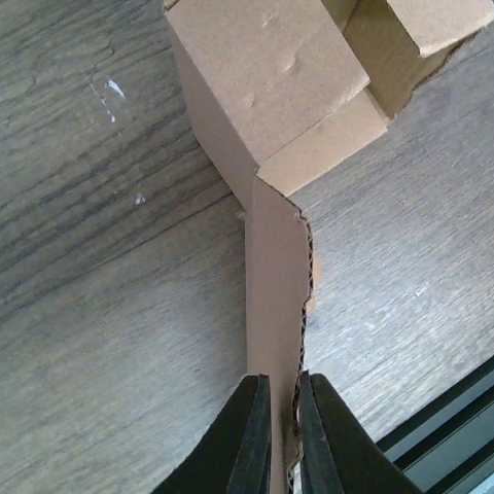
| required lateral move for the white fleck @ x=112, y=84 | Left. |
| tool tip to the paper box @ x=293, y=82 | 8.7 centimeters. |
| gripper line-up move for the cardboard lid @ x=277, y=64 | 0.2 centimeters left, 7.1 centimeters up. |
| remaining end effector advance to the white fleck @ x=112, y=84 | 17.1 centimeters. |
| end effector to the cardboard lid @ x=277, y=64 axial | 5.9 centimeters. |
